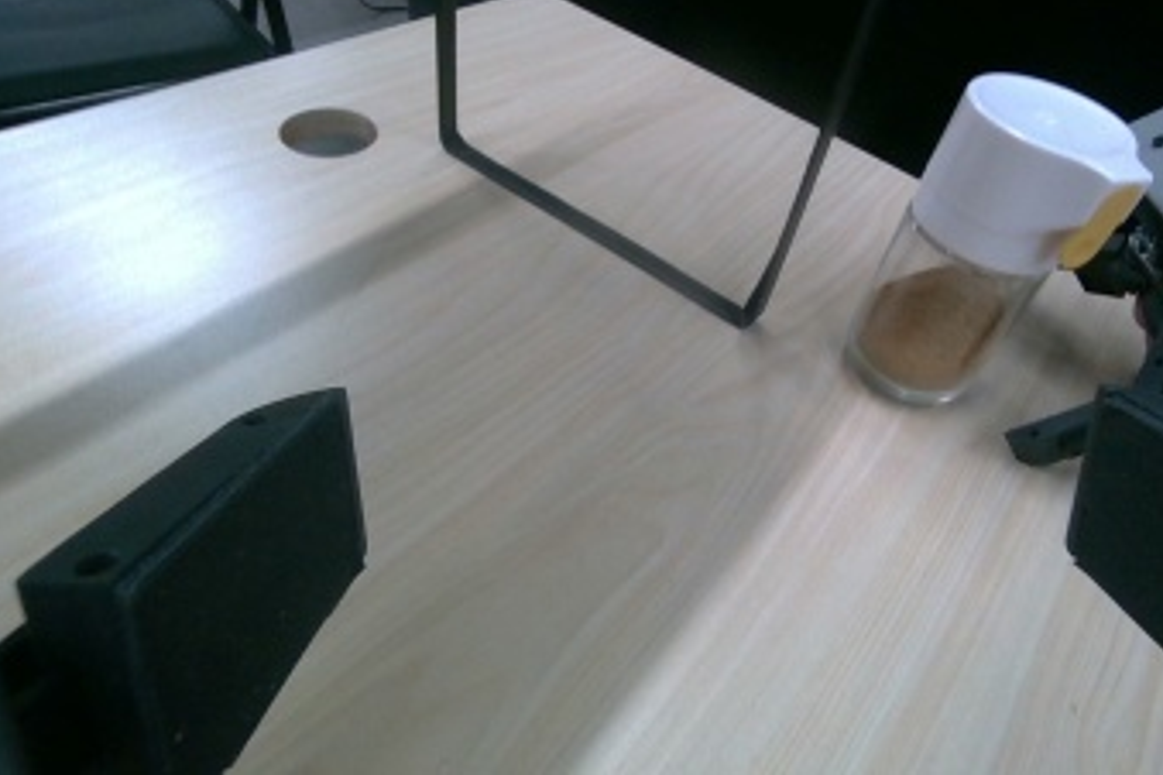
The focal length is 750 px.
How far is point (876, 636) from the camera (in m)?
0.232
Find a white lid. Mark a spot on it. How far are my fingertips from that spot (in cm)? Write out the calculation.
Where the fingertips would meet: at (709, 406), depth ~ 11.2 cm
White lid: at (1037, 180), depth ~ 23.1 cm
Ahead = object depth - fingertip depth = 23.1 - 11.2 = 11.9 cm
Right of the fingertips ~ 11.4 cm
Down from the fingertips ~ -6.4 cm
Straight-line distance = sqrt(ahead**2 + right**2 + down**2) = sqrt(11.9**2 + 11.4**2 + (-6.4)**2) = 17.7 cm
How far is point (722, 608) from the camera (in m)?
0.230
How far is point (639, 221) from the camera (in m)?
0.371
